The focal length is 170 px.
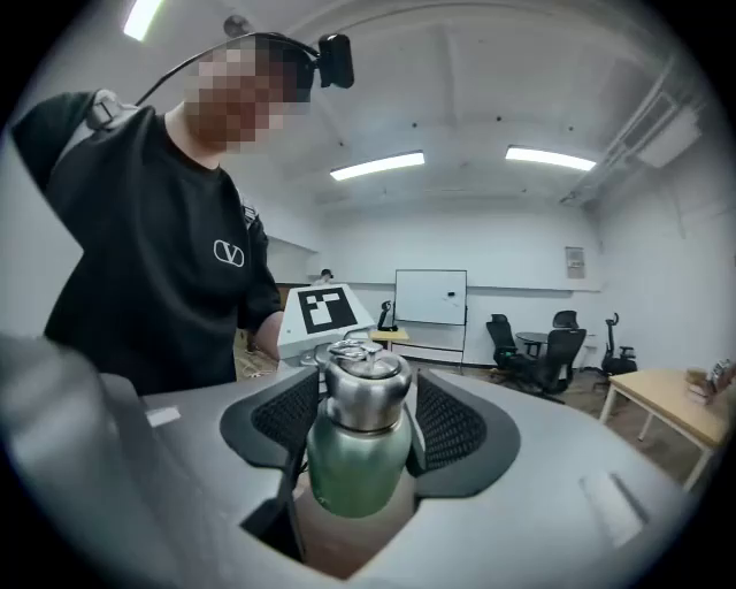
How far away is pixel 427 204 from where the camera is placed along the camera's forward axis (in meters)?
3.116

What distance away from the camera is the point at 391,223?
3398 millimetres

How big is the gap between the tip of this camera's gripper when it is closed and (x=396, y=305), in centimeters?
311.1

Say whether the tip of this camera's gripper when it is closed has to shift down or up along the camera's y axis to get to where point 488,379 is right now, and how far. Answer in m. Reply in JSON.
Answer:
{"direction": "down", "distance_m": 1.352}

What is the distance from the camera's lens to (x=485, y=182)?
100.92 inches

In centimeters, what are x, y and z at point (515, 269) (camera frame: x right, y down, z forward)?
(261.0, -30.5, 247.2)

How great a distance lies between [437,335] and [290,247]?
334.4cm

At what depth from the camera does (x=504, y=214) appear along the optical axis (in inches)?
100.03

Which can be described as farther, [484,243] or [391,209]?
[391,209]

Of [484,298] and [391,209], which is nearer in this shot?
[484,298]

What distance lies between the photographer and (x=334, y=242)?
3.914 metres

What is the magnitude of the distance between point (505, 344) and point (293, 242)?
4230 mm

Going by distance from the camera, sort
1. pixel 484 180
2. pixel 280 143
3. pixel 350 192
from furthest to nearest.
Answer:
pixel 350 192
pixel 484 180
pixel 280 143

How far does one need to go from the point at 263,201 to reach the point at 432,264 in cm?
323.4

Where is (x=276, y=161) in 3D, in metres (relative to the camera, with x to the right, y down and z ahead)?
(-1.522, -2.137, 2.377)

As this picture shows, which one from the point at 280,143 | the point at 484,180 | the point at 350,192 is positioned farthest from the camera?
the point at 350,192

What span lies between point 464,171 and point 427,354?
339.6cm

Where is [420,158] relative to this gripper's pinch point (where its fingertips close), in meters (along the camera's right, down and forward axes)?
(0.701, -1.709, 1.767)

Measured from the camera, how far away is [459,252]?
2.883m

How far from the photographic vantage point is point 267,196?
104.12 inches

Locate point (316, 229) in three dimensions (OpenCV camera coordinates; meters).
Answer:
(-1.151, -1.348, 3.858)

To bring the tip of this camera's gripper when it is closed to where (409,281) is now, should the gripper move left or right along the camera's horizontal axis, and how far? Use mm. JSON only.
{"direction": "right", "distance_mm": 797}

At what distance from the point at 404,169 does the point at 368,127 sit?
3.357ft

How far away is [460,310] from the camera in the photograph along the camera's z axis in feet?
8.857

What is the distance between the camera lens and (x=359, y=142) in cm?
210.7

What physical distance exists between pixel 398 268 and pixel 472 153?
2364mm

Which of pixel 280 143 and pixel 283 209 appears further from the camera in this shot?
pixel 283 209
